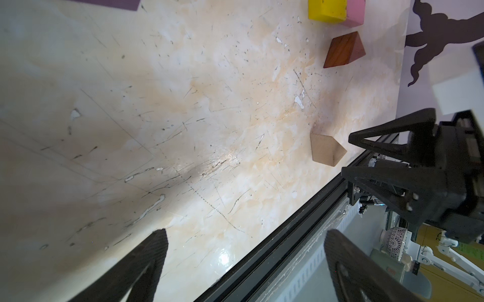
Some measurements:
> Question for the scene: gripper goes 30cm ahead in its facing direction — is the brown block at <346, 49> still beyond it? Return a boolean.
False
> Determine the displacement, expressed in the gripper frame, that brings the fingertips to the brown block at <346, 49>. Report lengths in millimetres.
Right: 123mm, up: 92mm, forward: 166mm.
